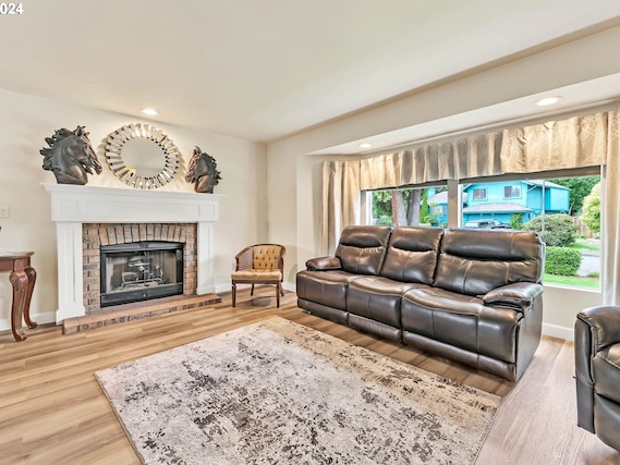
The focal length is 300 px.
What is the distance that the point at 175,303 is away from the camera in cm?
379

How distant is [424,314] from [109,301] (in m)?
3.59

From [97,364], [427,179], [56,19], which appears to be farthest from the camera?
[427,179]

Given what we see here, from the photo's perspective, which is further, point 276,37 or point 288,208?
point 288,208

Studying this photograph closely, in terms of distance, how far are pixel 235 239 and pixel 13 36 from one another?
124 inches

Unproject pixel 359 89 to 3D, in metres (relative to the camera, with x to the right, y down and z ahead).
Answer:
(0.49, -1.41, 2.90)

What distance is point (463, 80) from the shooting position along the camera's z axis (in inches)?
103

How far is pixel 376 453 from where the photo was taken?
1.38m

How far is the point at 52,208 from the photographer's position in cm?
315

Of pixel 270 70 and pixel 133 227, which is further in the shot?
pixel 133 227

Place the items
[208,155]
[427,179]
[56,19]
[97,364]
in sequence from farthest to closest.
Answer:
1. [208,155]
2. [427,179]
3. [97,364]
4. [56,19]

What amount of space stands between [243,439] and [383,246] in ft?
8.22

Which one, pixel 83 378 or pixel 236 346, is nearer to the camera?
pixel 83 378

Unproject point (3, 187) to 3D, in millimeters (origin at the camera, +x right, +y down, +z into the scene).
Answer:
(-3035, -444, 3078)

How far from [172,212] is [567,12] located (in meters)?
4.18

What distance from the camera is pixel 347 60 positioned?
2356 millimetres

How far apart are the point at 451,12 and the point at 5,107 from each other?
408 cm

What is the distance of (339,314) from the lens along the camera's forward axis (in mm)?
3102

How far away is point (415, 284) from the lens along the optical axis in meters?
2.86

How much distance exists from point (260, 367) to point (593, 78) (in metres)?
3.13

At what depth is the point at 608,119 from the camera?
2.34m

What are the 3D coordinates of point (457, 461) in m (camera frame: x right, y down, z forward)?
(0.67, 1.03, 1.31)

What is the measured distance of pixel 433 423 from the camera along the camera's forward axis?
5.15ft
